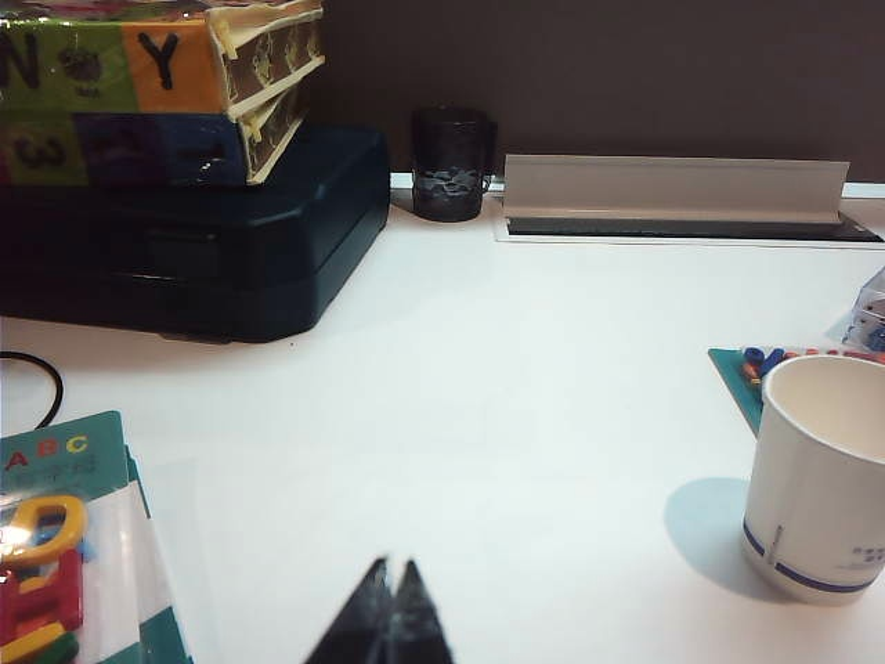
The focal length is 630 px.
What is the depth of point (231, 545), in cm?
28.5
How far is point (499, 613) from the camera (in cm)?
25.8
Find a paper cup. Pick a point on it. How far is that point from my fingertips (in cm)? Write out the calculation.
Where the fingertips would meet: at (393, 585), depth ≈ 9.5 cm
Paper cup: at (816, 501), depth ≈ 23.7 cm
Ahead = object depth − fingertip depth = 23.7 − 9.5 = 14.2 cm
Right of the fingertips ≈ 14.5 cm
Down from the fingertips ≈ 2.5 cm
Straight-line distance = √(ahead² + right² + down²) = √(14.2² + 14.5² + 2.5²) = 20.4 cm
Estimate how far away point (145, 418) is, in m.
0.361
